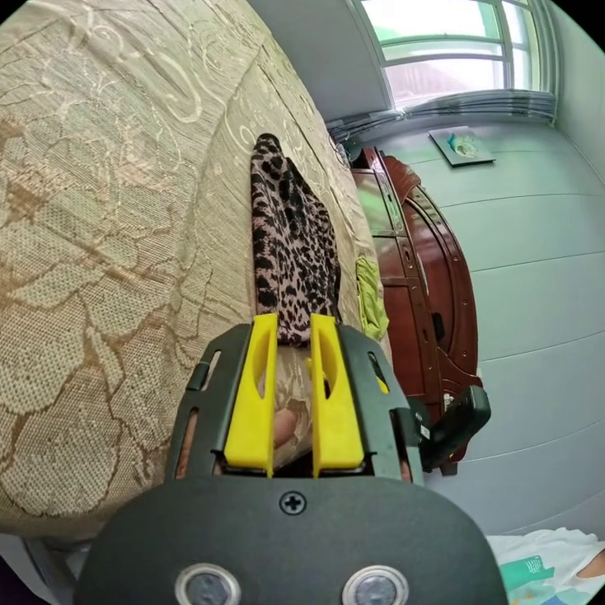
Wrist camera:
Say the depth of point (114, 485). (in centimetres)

roughly 8.8 centimetres

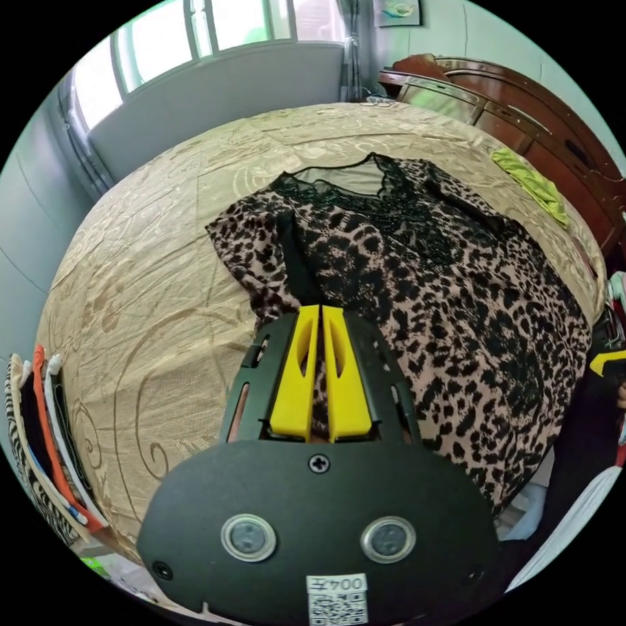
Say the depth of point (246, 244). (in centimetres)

roughly 27.1 centimetres

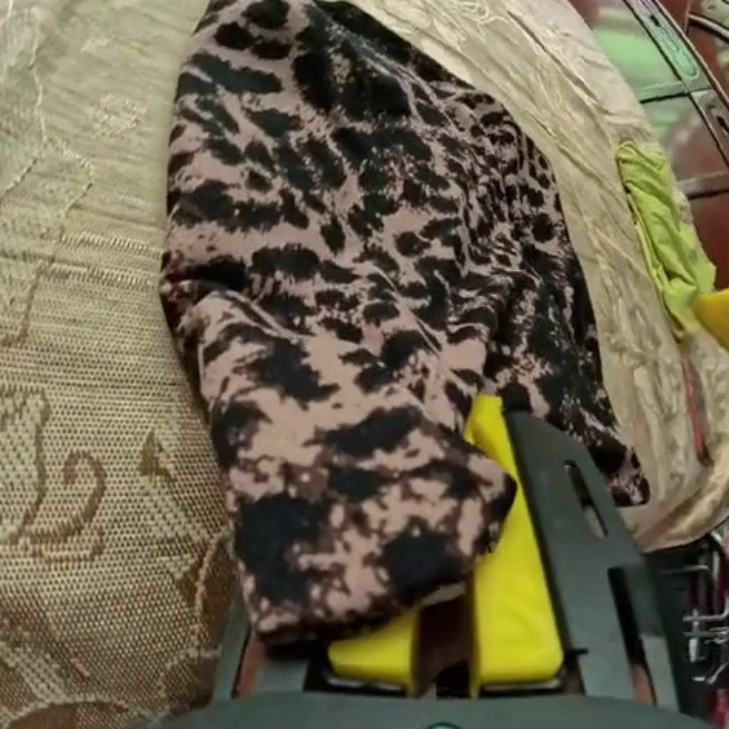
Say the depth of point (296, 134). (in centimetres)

roughly 22.8 centimetres

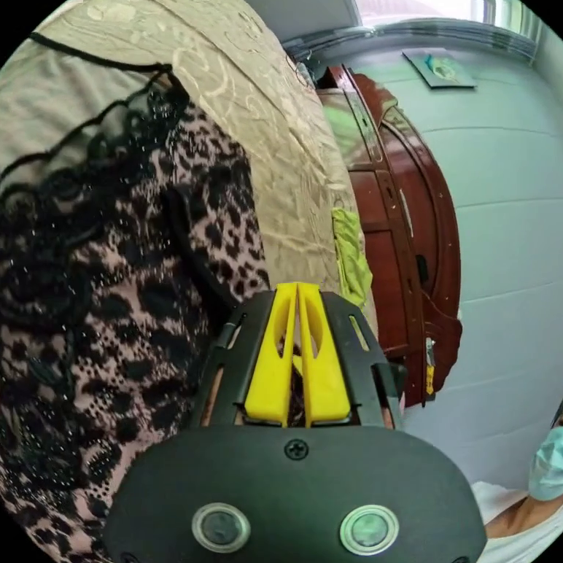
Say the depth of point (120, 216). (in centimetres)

roughly 12.7 centimetres

